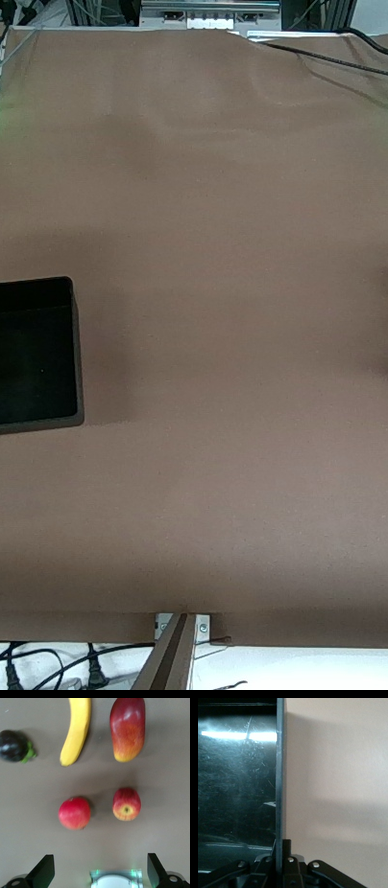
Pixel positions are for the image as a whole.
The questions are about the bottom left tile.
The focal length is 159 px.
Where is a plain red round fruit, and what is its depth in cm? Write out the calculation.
Pixel: (74, 813)
Edges: (58, 814), (90, 811)
Size in the image = sqrt((90 - 58)^2 + (814 - 811)^2) = 32 px
True size ≈ 7.9 cm
Depth = focal length * true size / size in the image = 159 * 7.9 / 32 = 39.3 cm
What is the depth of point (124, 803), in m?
0.354
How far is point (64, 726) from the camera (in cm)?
32.0
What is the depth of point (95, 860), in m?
0.563
